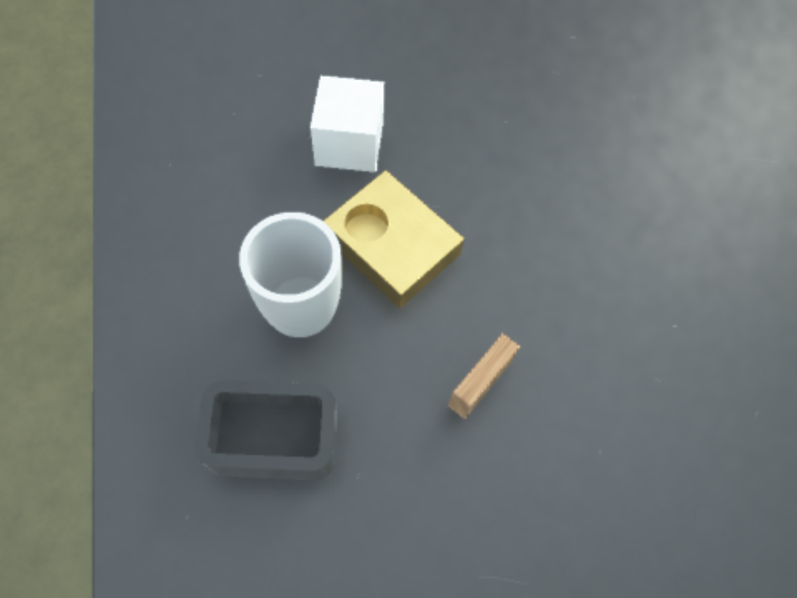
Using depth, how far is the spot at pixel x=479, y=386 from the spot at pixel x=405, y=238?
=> 4.6 inches
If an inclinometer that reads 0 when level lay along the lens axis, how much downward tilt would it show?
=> 66°
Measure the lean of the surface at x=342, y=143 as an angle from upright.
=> 0°
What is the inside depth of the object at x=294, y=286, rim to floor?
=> 2.8 inches
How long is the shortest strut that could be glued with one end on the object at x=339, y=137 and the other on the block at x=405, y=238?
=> 0.6 inches
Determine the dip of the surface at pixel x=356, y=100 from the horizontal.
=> 0°
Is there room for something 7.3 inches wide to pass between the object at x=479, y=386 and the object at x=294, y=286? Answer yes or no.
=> no
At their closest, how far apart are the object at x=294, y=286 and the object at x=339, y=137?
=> 3.4 inches
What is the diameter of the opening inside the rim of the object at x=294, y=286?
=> 2.1 inches
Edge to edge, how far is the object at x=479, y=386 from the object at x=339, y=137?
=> 6.5 inches
